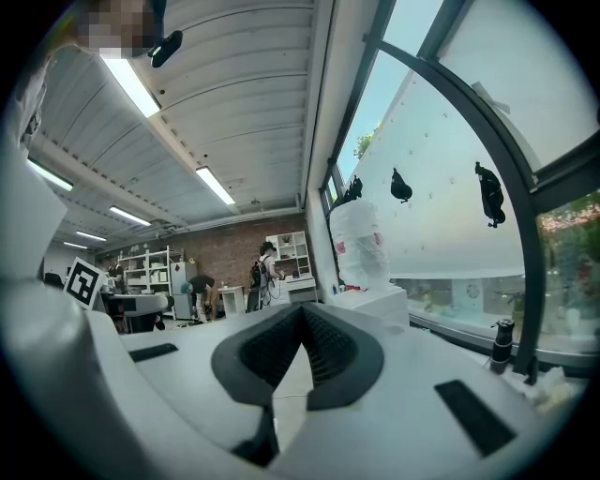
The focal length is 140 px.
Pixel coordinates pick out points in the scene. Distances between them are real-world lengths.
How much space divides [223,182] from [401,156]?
3024 mm

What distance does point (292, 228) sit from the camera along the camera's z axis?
13.234 ft

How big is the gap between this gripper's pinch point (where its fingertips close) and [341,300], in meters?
0.652

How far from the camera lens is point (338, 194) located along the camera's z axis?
1973 millimetres

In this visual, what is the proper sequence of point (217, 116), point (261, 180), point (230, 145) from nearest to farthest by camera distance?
1. point (217, 116)
2. point (230, 145)
3. point (261, 180)

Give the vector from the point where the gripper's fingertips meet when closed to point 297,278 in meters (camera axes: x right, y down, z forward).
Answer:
(-0.115, 0.953, 3.202)

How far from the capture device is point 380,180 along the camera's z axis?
112.8 cm

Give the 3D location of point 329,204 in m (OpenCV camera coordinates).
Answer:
(0.552, -0.663, 2.854)

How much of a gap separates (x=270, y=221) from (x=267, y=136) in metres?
2.491

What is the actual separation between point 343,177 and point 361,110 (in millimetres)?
945

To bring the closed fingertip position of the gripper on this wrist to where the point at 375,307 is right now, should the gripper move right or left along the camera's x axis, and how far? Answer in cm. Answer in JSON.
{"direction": "right", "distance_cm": 32.2}

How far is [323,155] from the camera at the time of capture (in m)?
2.017

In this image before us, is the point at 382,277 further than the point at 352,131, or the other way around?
the point at 352,131

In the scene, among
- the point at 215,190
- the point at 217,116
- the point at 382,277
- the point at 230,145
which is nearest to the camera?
the point at 382,277

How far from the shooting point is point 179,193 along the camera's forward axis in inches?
96.75

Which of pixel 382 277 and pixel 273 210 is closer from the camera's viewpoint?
pixel 382 277

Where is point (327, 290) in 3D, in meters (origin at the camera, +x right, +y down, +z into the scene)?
(0.488, 1.044, 2.658)

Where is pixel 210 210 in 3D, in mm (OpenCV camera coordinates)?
(-2563, -736, 3501)

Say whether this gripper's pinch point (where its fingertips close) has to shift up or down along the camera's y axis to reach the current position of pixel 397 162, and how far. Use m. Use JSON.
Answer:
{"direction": "up", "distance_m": 0.608}

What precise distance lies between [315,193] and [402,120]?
7.881 feet

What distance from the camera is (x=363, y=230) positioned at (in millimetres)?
637

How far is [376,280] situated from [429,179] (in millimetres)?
690

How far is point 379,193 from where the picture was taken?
1.187m

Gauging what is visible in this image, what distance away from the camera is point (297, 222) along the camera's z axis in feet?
13.393

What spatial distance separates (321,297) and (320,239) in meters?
1.635

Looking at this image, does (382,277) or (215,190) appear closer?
(382,277)

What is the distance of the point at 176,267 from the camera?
117.76 inches
